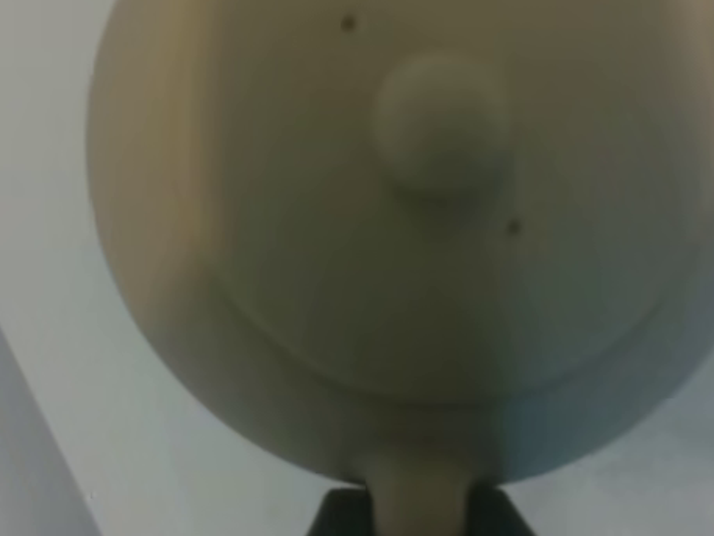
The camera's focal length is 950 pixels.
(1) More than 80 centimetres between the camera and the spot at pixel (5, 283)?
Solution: no
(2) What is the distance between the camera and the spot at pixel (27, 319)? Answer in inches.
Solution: Looks like 15.4 inches.
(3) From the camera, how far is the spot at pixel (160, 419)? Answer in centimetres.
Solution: Looks like 36.7 centimetres.
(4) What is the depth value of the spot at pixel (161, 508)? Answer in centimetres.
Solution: It's 39.4 centimetres away.
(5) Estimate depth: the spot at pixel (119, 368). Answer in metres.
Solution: It's about 0.369 metres away.
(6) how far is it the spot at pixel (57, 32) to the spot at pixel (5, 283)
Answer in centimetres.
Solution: Somewhere around 12.7 centimetres.
